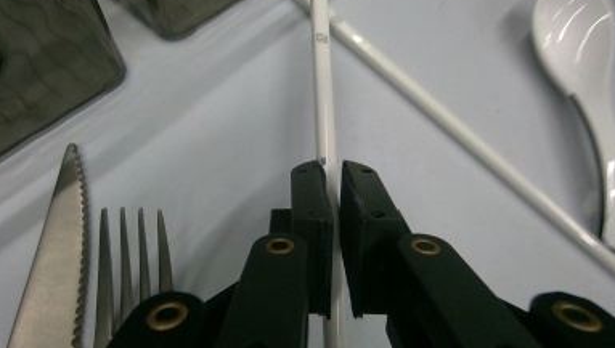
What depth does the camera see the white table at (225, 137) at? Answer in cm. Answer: 14.3
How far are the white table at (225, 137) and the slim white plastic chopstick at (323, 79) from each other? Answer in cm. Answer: 4.7
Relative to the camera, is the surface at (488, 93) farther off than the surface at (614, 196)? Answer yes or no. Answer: yes
